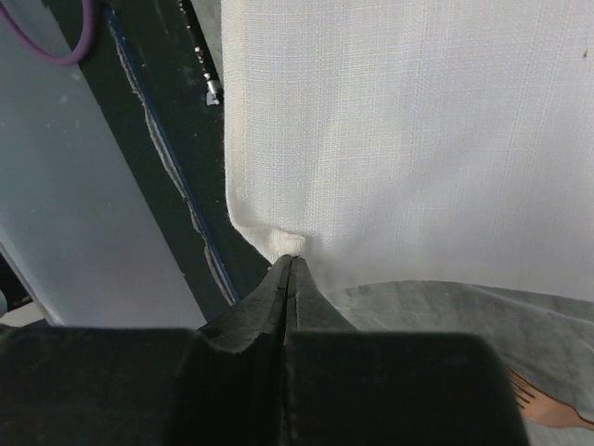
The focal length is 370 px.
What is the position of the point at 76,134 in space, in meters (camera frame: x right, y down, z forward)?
(-0.200, -0.076, 0.318)

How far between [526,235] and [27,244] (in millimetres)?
590

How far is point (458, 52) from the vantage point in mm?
145

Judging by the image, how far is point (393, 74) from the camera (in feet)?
0.52

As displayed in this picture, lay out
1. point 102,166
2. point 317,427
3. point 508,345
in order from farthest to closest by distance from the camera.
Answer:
point 102,166, point 508,345, point 317,427

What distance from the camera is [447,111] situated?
156 millimetres

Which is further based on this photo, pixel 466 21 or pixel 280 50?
pixel 280 50

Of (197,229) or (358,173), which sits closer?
(358,173)

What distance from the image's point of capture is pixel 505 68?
0.14 metres

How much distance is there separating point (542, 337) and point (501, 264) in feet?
0.17

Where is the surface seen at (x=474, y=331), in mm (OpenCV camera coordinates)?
(99, 64, 211)

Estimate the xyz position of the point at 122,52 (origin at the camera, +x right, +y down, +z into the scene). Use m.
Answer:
(-0.123, -0.115, 0.246)

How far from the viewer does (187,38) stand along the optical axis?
0.719 ft

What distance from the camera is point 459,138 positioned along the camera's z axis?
0.519 feet

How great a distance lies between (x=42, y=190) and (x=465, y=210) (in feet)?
1.42

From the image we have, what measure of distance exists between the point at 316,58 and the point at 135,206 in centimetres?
23.1

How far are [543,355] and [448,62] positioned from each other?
162mm

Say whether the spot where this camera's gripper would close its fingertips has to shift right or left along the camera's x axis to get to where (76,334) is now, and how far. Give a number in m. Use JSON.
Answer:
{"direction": "left", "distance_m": 0.016}

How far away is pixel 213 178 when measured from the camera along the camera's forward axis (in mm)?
262

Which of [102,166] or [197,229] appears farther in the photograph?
[102,166]

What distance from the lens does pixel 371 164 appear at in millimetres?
175

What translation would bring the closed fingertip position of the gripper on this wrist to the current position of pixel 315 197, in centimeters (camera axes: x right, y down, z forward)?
(1.1, -3.1, 4.1)

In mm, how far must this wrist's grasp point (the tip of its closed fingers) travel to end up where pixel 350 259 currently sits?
58

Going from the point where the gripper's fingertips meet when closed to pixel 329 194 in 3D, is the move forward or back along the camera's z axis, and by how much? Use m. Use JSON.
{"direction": "forward", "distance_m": 0.038}

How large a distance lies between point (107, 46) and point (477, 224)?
0.862 ft

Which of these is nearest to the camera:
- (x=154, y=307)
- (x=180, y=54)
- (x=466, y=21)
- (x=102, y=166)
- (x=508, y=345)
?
(x=466, y=21)

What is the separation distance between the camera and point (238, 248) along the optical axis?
282mm
